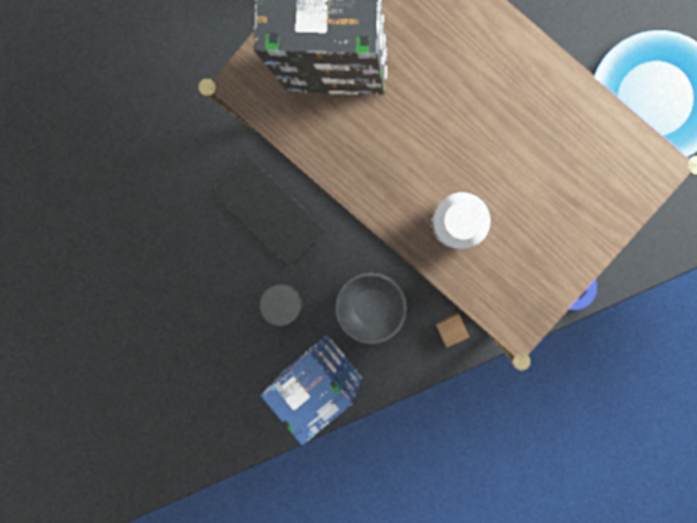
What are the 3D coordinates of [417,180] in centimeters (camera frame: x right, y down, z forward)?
(6.5, -7.7, 88.0)

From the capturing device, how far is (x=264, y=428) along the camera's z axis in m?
1.209

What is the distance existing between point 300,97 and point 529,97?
214 mm

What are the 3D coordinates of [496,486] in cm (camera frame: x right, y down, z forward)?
(33.2, 50.4, 208.8)

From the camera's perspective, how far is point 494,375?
2083 mm

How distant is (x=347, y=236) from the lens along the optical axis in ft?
3.924

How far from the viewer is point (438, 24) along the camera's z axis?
875 mm

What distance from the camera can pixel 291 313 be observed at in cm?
118.3

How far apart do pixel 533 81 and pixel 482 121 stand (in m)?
0.060

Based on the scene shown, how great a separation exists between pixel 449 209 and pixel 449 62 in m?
0.174

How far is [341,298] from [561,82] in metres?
0.425

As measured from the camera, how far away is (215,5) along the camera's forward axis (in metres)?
1.200

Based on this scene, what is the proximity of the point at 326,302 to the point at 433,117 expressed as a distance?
1.276 ft

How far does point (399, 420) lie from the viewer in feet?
6.887

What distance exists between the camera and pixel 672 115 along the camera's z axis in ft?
3.812

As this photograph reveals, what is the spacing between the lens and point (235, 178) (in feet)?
3.922

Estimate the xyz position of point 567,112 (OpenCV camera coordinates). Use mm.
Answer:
(204, -138, 869)
